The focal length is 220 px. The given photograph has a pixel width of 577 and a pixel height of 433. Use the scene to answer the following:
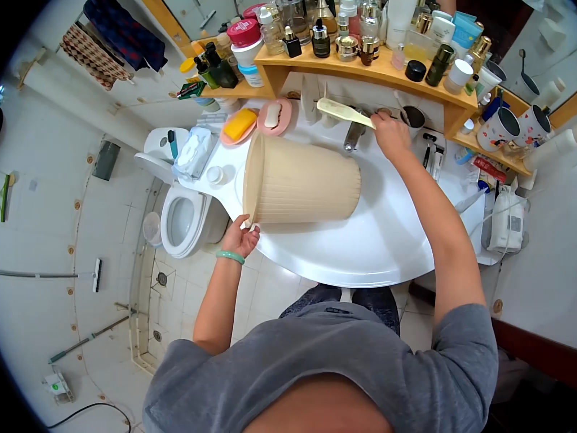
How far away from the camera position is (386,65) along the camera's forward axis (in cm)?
31.1

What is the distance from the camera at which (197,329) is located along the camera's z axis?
38.5cm

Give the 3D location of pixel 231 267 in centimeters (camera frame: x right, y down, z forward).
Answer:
(-12.4, 10.7, 45.5)

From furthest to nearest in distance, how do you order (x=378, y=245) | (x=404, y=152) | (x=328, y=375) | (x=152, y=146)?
(x=152, y=146) → (x=378, y=245) → (x=404, y=152) → (x=328, y=375)

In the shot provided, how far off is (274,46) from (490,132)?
507 millimetres

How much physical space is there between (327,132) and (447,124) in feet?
1.196

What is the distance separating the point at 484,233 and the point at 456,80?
0.493 m

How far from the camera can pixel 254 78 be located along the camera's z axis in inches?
18.51

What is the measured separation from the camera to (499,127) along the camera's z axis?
274 mm

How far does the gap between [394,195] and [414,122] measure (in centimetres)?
26.0

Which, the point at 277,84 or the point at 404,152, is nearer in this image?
the point at 404,152

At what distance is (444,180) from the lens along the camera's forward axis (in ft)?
1.755

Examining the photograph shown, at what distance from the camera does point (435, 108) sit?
0.502m

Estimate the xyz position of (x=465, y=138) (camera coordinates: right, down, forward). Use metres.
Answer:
(0.431, -0.196, 0.390)

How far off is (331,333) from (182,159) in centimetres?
70.6

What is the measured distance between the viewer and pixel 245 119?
0.659 meters

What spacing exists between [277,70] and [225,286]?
0.500m

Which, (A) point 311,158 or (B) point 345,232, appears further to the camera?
(B) point 345,232

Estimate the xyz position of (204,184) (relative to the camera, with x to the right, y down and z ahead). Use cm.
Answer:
(-29.9, -11.2, 73.5)

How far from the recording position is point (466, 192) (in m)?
0.537

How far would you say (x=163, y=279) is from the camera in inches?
69.86

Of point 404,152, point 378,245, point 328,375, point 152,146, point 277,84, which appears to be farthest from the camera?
point 152,146
